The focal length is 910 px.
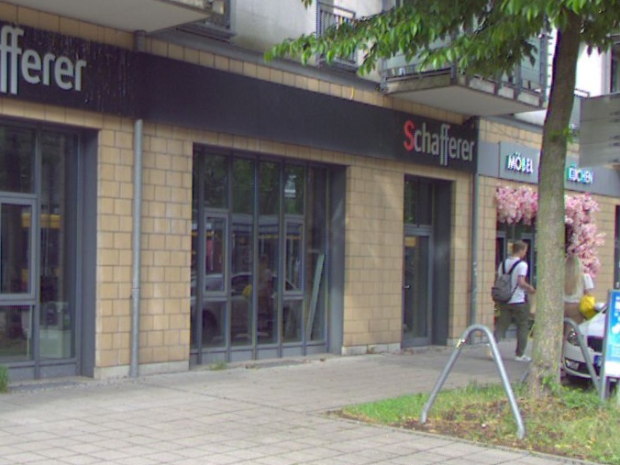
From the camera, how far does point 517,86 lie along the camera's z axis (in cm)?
1672

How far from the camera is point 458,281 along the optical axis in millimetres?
17871

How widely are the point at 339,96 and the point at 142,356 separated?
211 inches

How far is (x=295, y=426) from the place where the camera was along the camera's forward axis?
8297 millimetres

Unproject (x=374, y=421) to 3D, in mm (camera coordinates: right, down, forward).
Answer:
(576, 1703, 8855)

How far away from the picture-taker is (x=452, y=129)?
57.0 ft

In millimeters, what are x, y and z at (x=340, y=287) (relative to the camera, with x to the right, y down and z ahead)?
(447, 857, 15294)

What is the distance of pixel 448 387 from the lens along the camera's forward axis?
1132cm

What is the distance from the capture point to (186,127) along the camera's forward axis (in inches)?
474

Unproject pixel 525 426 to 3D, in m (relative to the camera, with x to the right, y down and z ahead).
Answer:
(1.83, 1.65, 8.65)

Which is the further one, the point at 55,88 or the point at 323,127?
the point at 323,127

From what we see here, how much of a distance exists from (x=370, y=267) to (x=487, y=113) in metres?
4.95

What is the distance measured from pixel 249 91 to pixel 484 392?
16.7 ft

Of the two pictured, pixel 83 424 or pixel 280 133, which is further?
pixel 280 133

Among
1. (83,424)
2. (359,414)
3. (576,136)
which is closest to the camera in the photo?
(83,424)

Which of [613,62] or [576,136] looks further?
[613,62]

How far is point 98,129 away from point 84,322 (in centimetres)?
230

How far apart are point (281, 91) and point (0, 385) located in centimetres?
606

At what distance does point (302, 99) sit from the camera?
13.8m

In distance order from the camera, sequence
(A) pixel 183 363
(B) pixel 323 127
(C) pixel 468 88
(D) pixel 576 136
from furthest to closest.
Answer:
(C) pixel 468 88
(B) pixel 323 127
(A) pixel 183 363
(D) pixel 576 136

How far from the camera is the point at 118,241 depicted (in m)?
11.1

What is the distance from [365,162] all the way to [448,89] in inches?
72.9

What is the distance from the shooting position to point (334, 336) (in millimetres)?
15280
